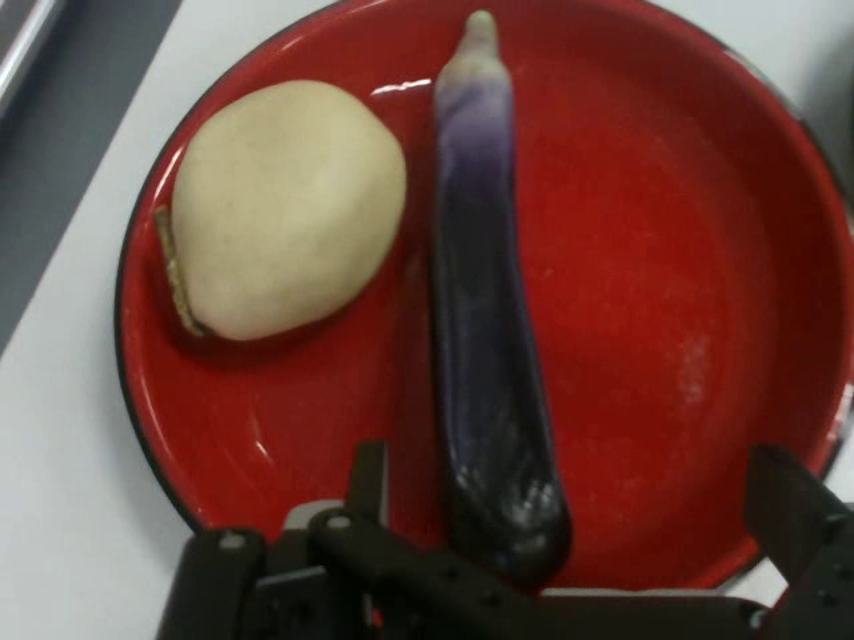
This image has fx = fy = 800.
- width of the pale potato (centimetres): 8
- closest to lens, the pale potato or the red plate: pale potato
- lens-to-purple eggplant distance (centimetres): 24
